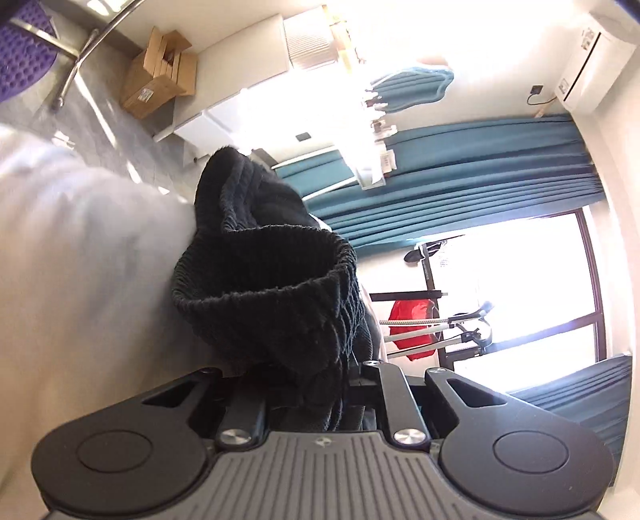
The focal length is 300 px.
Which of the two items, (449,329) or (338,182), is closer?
(449,329)

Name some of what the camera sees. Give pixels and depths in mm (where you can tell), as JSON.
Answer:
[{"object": "black knit garment", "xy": [272, 288]}, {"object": "pale bed sheet", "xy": [80, 260]}, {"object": "teal curtains", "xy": [480, 168], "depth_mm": 1907}]

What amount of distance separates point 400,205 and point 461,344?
1119 millimetres

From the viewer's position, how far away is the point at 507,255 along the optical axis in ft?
6.719

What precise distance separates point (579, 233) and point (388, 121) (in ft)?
6.070

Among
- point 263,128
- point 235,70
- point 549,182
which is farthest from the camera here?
point 549,182

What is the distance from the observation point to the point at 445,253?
2200mm

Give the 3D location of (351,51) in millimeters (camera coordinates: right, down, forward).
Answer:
(95, -845, 869)

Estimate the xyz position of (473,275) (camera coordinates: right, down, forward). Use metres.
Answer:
(1.131, -0.048, 2.118)

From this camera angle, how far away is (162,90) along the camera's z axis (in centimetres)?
88.7

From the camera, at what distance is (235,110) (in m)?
1.021

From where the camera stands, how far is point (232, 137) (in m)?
1.192

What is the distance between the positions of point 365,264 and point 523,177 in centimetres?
141.8

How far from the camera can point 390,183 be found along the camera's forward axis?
81.30 inches

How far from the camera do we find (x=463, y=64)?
1336 mm

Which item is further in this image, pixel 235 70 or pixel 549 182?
pixel 549 182

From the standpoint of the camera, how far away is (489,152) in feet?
6.269

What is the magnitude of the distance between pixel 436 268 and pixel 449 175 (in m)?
0.705
